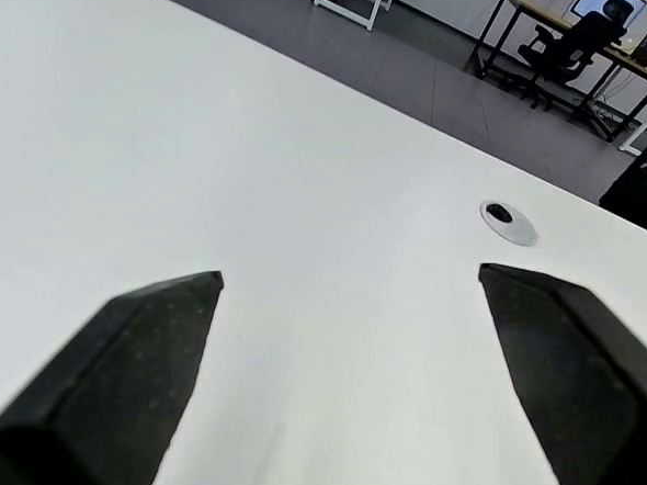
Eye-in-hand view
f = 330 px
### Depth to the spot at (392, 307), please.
0.235m

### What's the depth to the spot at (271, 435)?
0.154m

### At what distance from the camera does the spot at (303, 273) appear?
0.233m

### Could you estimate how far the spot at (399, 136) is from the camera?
0.422m

